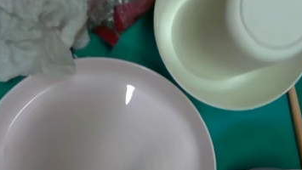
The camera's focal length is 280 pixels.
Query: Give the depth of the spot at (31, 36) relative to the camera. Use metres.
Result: 0.176 metres
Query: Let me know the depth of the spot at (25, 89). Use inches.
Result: 8.0 inches
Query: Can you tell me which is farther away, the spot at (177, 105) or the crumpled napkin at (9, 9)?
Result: the spot at (177, 105)
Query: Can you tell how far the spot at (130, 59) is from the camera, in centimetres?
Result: 22.9 centimetres
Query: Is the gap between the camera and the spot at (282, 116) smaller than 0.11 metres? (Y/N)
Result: N
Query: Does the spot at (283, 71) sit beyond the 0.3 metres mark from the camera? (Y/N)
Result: N
